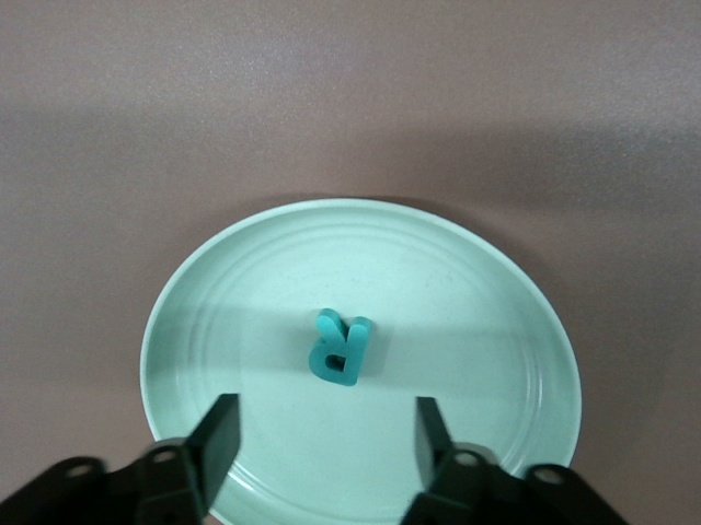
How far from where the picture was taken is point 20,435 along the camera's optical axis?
0.838ft

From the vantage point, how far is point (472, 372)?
7.98 inches

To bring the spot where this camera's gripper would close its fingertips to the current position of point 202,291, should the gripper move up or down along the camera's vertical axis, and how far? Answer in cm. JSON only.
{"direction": "up", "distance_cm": 5.1}

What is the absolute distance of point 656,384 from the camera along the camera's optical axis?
7.93 inches

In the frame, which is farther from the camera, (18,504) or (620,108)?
(620,108)

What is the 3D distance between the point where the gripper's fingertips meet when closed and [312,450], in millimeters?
76

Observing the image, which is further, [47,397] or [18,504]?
[47,397]

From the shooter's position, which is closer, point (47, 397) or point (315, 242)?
point (315, 242)

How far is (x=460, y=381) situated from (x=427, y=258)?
0.212ft

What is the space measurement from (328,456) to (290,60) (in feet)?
0.644

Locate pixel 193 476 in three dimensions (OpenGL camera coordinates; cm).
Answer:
(-4.1, -5.3, -10.6)

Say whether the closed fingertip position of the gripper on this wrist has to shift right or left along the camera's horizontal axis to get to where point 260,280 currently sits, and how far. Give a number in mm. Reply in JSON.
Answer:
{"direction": "left", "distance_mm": 34}

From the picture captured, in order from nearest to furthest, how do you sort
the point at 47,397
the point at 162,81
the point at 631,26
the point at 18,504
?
1. the point at 18,504
2. the point at 631,26
3. the point at 162,81
4. the point at 47,397

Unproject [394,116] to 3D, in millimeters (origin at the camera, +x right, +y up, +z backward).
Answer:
(17, 63, -176)

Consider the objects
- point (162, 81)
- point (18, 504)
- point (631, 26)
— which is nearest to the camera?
point (18, 504)

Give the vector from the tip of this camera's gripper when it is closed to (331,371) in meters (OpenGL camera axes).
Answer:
(0.000, 0.013, -0.037)

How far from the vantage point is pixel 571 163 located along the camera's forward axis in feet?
0.572

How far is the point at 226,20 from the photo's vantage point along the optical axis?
171 millimetres

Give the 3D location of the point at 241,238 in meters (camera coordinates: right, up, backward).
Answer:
(-0.048, 0.012, -0.180)

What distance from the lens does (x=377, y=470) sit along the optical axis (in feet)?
0.746

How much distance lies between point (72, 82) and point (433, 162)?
0.162 meters

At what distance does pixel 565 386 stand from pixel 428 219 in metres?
0.093

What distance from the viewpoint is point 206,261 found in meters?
0.183

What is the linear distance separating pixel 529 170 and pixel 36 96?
219mm

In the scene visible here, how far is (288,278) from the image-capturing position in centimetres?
19.9

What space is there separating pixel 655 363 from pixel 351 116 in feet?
0.593

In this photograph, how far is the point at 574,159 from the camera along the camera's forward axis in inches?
6.83
